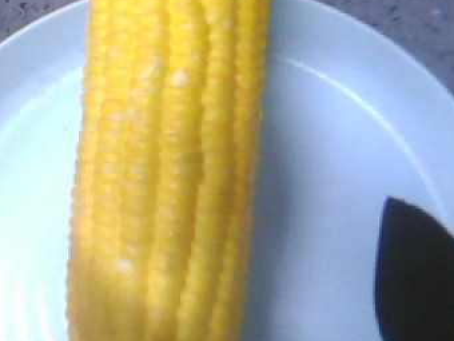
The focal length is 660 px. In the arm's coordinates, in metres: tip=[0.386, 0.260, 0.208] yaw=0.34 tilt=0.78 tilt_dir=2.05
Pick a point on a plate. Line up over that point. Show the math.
Plate: at (363, 129)
Spot straight below the gripper: (205, 301)
Error right in the picture ≈ 0.046 m
Error up in the picture ≈ 0.053 m
Picture right, in the arm's axes = (cos(yaw), sin(yaw)) = (cos(0.34), sin(0.34)) = (0.943, 0.333)
Picture up, in the arm's axes = (-sin(yaw), cos(yaw)) = (-0.333, 0.943)
Move = error right × picture right + error up × picture up = 0.046 × (0.943, 0.333) + 0.053 × (-0.333, 0.943) = (0.026, 0.065) m
New position = tip + move = (0.386, 0.260) + (0.026, 0.065) = (0.412, 0.325) m
Distance to move = √(0.026² + 0.065²) = 0.070 m
Lined up already (within 0.02 m)? 0.070 ≥ 0.02, so no
